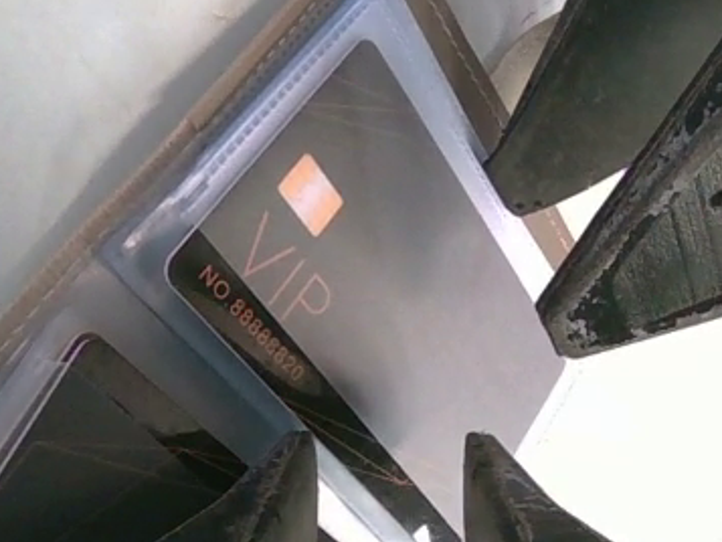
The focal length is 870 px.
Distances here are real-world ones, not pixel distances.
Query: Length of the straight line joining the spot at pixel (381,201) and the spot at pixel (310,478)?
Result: 1.9 inches
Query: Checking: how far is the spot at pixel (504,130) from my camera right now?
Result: 6.6 inches
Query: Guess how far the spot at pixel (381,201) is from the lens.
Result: 5.9 inches
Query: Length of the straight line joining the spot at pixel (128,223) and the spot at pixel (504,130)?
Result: 3.0 inches
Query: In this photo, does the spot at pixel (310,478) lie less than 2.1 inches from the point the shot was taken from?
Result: no
